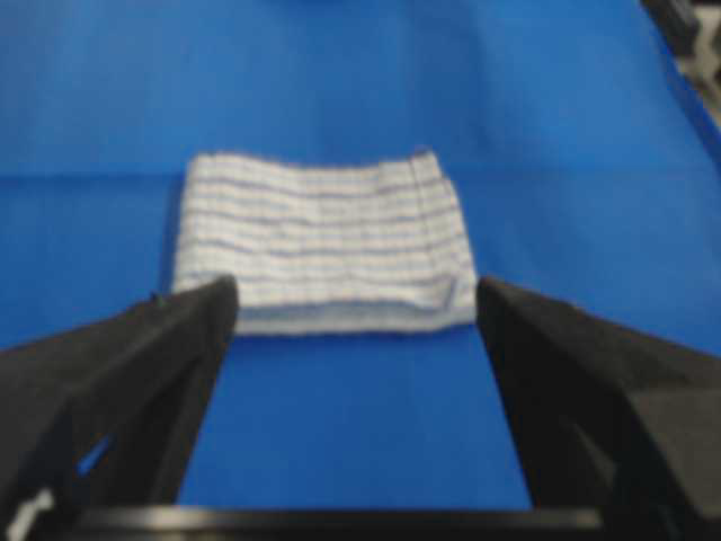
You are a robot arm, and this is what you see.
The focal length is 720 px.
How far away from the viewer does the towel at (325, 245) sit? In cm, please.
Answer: around 47.7 centimetres
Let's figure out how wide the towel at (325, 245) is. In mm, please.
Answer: around 192 millimetres
